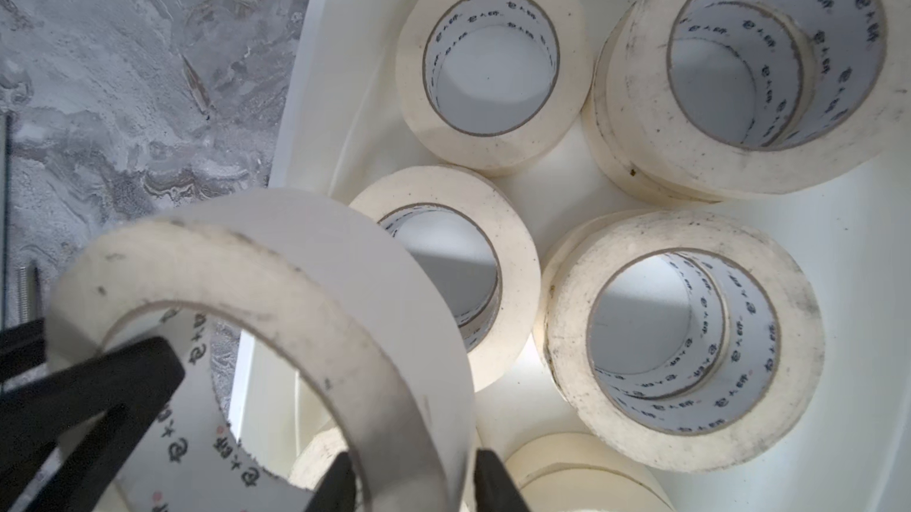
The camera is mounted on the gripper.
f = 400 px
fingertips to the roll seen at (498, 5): 25.6 centimeters
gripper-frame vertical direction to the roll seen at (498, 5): up
